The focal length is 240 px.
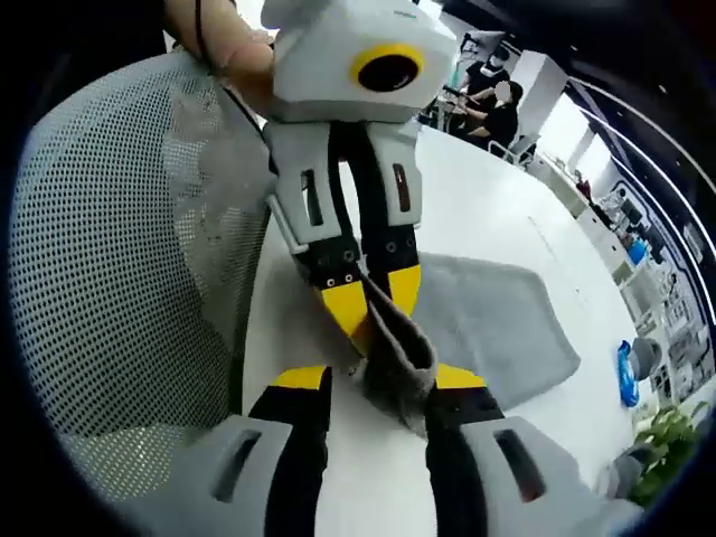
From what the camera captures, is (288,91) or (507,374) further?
(507,374)

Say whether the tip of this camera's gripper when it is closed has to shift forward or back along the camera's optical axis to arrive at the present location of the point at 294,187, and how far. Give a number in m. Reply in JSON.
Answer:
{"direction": "back", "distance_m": 0.027}

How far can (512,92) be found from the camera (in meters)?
1.415

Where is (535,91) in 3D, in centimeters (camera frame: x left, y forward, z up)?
(-284.4, 253.5, 294.6)

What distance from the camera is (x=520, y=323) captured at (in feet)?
0.829

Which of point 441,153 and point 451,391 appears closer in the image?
point 451,391

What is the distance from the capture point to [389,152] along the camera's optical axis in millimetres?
119

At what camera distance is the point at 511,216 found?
1.484ft

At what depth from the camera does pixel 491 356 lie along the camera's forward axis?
0.682 feet

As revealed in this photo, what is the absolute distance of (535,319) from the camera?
267 millimetres

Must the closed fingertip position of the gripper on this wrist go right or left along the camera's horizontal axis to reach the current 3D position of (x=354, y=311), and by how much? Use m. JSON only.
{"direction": "left", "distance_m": 0.020}

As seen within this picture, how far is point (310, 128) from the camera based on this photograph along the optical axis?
9.7cm

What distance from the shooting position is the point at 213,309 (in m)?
0.147

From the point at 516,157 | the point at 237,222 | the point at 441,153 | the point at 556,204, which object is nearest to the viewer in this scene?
the point at 237,222

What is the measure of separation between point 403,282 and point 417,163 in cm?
39.4

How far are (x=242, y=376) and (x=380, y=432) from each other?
11.2 cm

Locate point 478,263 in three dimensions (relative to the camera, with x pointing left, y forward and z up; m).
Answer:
(-0.145, 0.298, -0.004)

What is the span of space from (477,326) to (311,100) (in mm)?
244

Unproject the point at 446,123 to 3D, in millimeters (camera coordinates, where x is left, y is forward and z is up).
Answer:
(-751, 1987, 1365)

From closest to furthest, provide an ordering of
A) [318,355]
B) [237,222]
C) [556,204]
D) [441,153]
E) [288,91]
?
1. [288,91]
2. [318,355]
3. [237,222]
4. [441,153]
5. [556,204]

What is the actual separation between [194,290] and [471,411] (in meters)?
0.175

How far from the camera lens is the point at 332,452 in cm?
12.2

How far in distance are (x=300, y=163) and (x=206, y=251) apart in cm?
11.2

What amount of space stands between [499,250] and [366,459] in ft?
1.117

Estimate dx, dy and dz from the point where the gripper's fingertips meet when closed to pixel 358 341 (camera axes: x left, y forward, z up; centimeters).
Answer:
(1.8, -0.9, 1.3)

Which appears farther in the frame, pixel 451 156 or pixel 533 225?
pixel 451 156

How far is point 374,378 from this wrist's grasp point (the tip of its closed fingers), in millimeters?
54
